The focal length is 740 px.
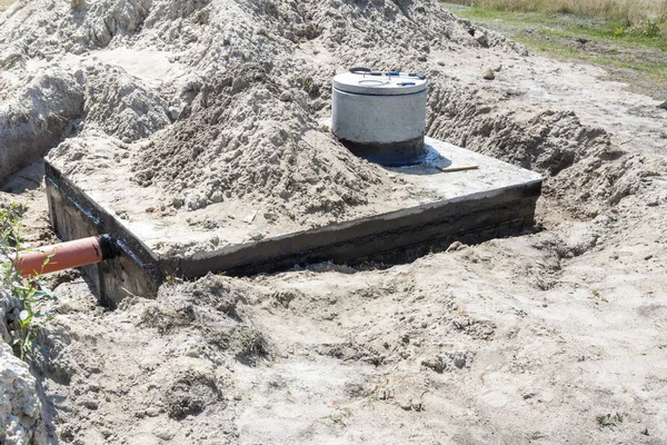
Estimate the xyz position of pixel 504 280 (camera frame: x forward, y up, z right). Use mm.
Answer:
(5781, -454, 1328)

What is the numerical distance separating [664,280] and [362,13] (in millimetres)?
7569

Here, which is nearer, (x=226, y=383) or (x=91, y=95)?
(x=226, y=383)

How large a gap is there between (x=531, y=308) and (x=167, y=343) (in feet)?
8.10

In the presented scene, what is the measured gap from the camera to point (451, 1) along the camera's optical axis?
71.5 ft

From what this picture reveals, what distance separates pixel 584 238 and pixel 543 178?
1.37 metres

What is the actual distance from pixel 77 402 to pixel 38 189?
6186mm

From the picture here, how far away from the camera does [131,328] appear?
4570mm

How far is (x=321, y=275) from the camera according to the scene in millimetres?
6004

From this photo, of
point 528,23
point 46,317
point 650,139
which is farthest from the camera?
point 528,23

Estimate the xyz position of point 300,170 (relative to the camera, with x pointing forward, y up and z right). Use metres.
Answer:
(6.55, 0.46, -0.29)

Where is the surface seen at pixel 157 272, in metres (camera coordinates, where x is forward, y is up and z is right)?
(5.77, -0.38, -1.37)

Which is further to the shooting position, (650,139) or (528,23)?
(528,23)

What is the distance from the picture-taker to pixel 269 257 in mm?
6078

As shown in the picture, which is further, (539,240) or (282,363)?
(539,240)

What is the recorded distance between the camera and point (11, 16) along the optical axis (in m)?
12.1

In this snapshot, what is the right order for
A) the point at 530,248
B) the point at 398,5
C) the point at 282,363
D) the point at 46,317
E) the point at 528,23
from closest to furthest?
the point at 46,317, the point at 282,363, the point at 530,248, the point at 398,5, the point at 528,23

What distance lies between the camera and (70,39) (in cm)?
1077

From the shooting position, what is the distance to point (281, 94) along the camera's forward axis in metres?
7.29

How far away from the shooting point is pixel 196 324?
4.56 meters

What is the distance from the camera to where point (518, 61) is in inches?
471

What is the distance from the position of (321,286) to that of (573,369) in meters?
2.07

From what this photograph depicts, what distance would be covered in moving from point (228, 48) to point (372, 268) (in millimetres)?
4405
